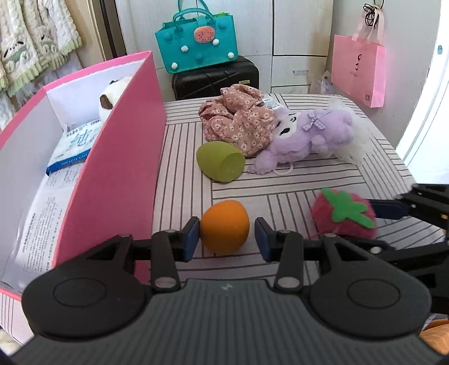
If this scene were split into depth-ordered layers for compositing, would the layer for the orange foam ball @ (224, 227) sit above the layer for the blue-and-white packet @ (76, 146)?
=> yes
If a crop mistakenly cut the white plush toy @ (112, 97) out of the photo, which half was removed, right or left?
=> left
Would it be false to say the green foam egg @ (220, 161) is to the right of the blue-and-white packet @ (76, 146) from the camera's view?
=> no
